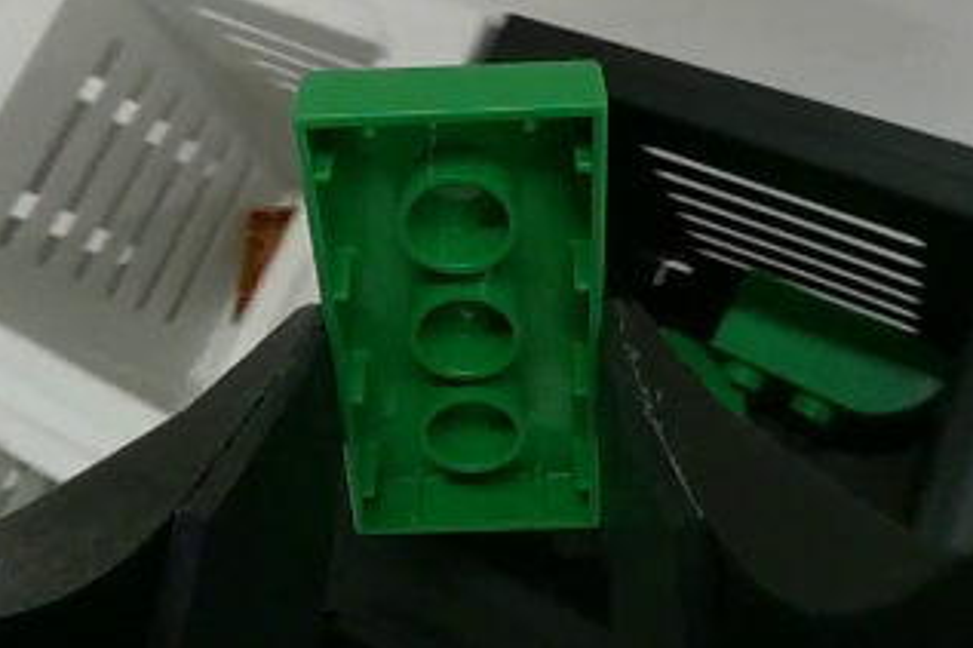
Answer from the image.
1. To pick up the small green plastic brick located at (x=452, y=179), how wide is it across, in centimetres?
3.0 cm
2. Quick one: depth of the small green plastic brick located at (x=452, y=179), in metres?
0.125 m
